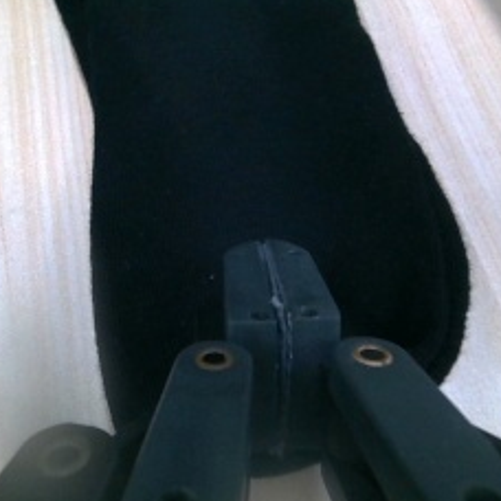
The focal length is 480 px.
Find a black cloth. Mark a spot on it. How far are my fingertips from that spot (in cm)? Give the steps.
Where the fingertips would meet: pixel (258, 289), depth ≈ 11.2 cm
Black cloth: pixel (255, 146), depth ≈ 11.9 cm
Ahead = object depth - fingertip depth = 11.9 - 11.2 = 0.7 cm
Right of the fingertips ≈ 0.0 cm
Down from the fingertips ≈ -3.5 cm
Distance = sqrt(ahead^2 + right^2 + down^2) = sqrt(0.7^2 + 0.0^2 + (-3.5)^2) = 3.6 cm
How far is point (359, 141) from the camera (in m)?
0.120
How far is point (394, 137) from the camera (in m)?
0.130
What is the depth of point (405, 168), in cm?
12.6
